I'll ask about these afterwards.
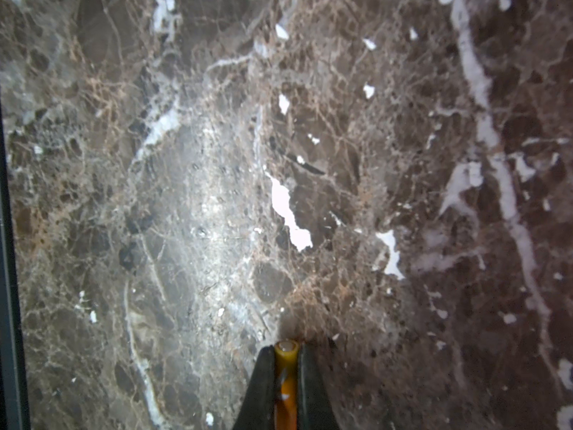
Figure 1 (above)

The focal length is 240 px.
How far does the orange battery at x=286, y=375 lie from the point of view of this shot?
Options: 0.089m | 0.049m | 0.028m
0.089m
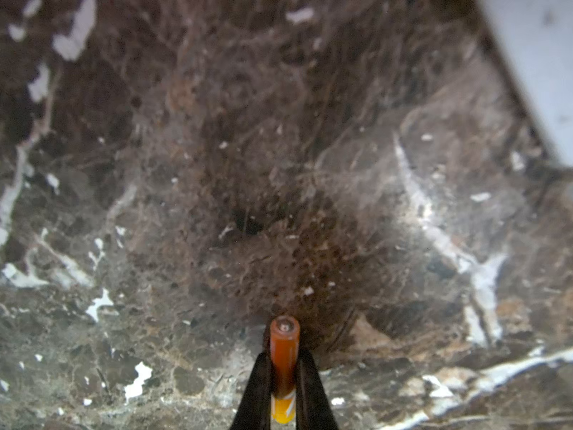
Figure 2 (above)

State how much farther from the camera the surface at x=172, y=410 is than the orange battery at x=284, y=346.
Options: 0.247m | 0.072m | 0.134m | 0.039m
0.039m
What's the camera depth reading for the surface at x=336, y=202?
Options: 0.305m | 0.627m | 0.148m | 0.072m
0.072m
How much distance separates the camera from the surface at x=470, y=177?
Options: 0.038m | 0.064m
0.064m
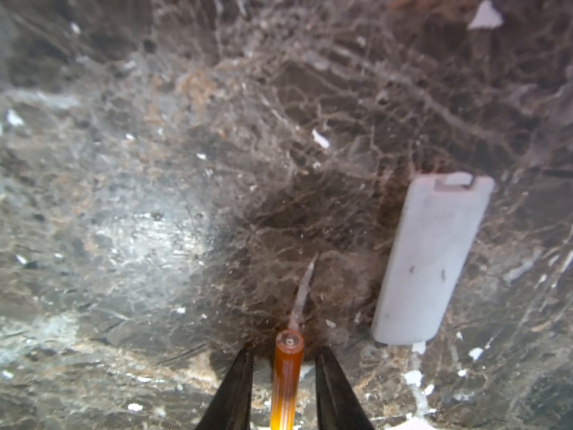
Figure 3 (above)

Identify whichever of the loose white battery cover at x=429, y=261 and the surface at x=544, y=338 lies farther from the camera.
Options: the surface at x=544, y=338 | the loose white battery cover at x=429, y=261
the surface at x=544, y=338
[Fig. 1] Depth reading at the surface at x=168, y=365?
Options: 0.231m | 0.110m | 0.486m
0.110m
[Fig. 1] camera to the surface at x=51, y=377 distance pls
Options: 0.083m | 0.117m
0.117m
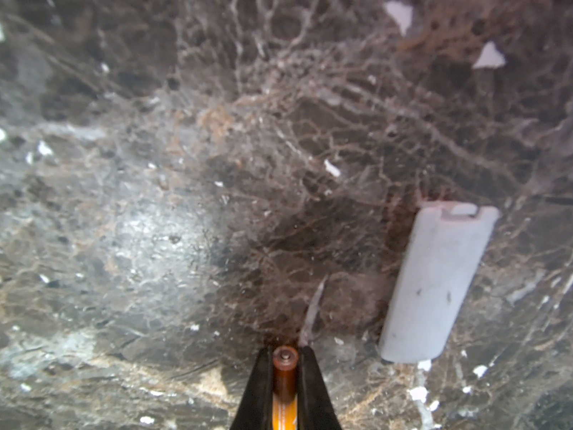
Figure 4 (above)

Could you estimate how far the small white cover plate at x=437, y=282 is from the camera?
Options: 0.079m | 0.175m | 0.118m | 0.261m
0.079m
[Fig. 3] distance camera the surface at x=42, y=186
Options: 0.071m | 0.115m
0.071m
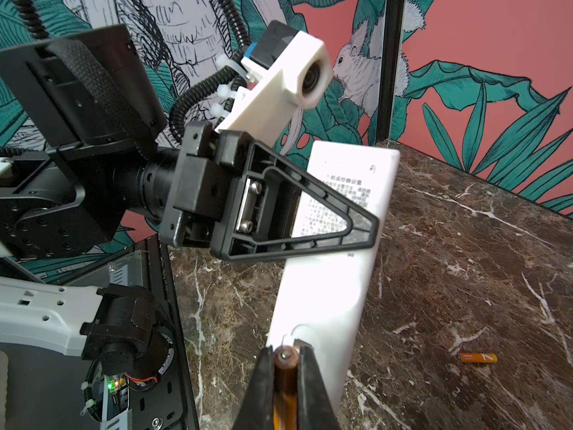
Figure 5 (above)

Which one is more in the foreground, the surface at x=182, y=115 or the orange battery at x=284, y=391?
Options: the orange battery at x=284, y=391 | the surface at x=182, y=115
the orange battery at x=284, y=391
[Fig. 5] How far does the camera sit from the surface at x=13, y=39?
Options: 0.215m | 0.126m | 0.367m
0.367m
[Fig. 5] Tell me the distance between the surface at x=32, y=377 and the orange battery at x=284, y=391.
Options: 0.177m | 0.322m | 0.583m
0.583m
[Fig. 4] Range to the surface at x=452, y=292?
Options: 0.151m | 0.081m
0.081m
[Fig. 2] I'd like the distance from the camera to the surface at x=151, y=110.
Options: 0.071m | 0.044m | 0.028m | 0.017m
0.071m
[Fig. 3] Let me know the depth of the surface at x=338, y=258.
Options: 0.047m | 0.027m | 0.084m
0.084m
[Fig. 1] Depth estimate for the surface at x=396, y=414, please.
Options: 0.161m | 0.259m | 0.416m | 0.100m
0.100m
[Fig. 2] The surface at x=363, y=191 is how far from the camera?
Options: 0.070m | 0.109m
0.070m
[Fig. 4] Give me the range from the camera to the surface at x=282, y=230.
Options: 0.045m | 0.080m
0.080m
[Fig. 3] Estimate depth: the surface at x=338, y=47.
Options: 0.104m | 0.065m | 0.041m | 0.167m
0.065m
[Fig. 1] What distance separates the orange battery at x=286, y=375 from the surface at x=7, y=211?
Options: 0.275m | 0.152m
0.152m
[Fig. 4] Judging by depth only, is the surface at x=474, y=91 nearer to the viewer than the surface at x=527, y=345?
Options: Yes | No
Yes
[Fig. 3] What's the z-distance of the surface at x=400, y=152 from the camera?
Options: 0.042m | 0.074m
0.074m
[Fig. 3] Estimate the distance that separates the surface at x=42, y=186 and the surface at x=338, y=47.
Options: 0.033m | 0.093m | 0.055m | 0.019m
0.093m
